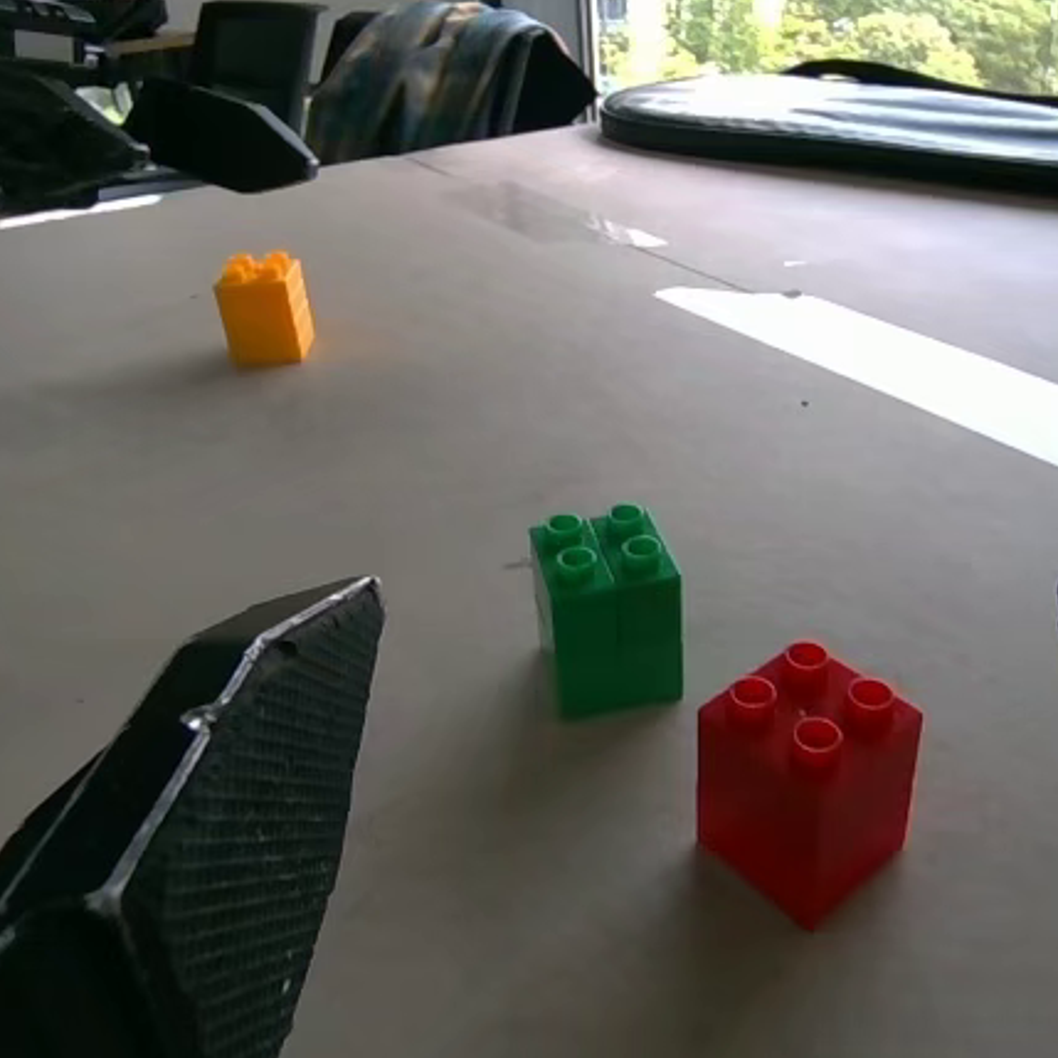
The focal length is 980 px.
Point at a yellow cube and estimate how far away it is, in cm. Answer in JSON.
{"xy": [262, 304], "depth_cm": 40.4}
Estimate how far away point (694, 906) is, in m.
0.187
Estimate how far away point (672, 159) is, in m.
0.754
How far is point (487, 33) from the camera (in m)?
0.881
